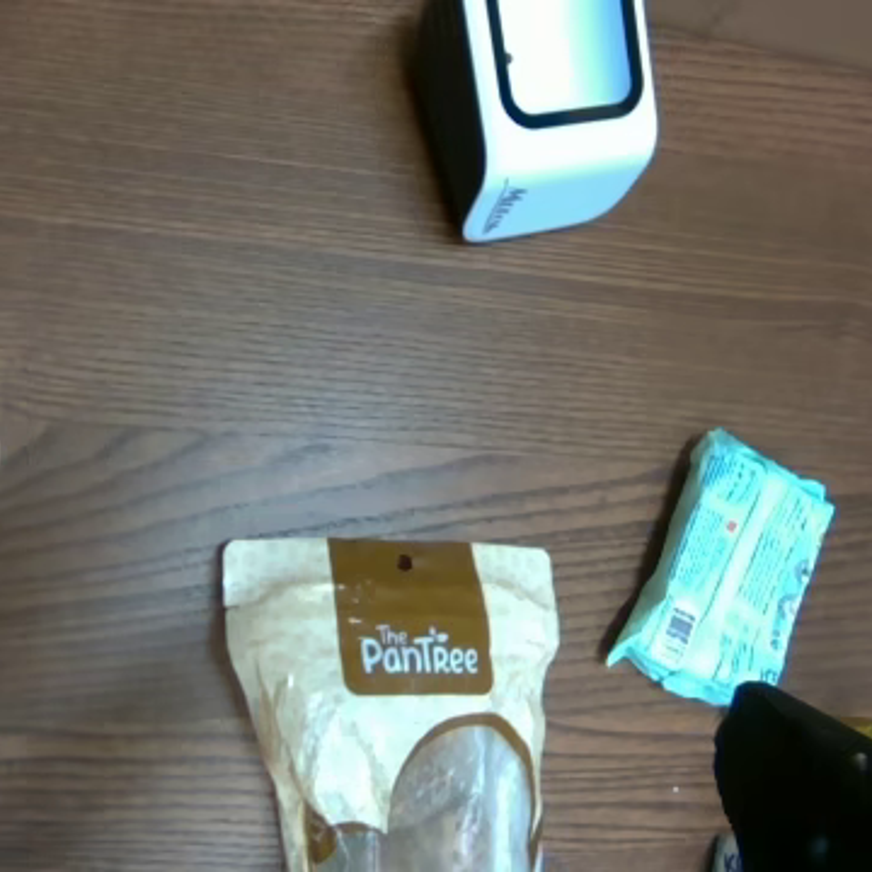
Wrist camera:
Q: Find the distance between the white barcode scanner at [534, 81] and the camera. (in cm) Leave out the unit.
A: 33.2
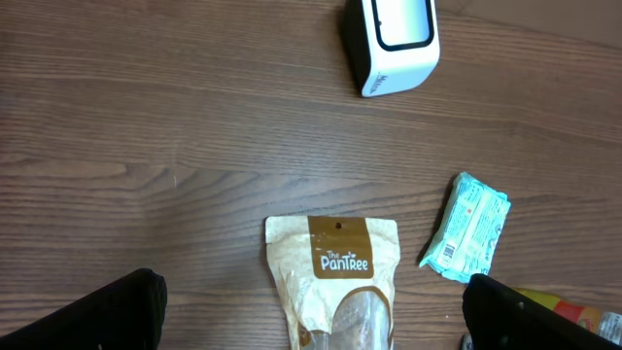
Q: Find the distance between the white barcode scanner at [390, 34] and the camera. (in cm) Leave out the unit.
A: 33.2
